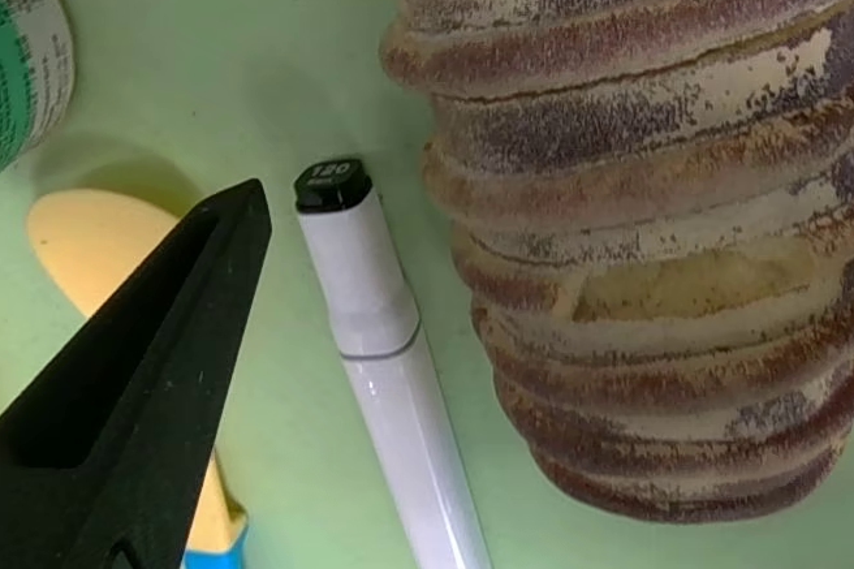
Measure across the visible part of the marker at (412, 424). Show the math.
True size ≈ 1.8 cm
Endpoints: (371, 437), (448, 414)
Size in pixels = √((448 − 371)² + (437 − 414)²) = 80 px
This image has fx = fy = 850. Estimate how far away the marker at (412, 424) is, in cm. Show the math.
Depth = focal length × true size / size in pixels = 850 × 1.8 / 80 = 19.1 cm
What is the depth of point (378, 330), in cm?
17.1
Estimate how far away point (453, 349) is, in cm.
18.8
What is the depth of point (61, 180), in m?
0.177
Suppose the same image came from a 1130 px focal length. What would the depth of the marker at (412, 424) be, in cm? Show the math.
Depth = focal length × true size / size in pixels = 1130 × 1.8 / 80 = 25.4 cm
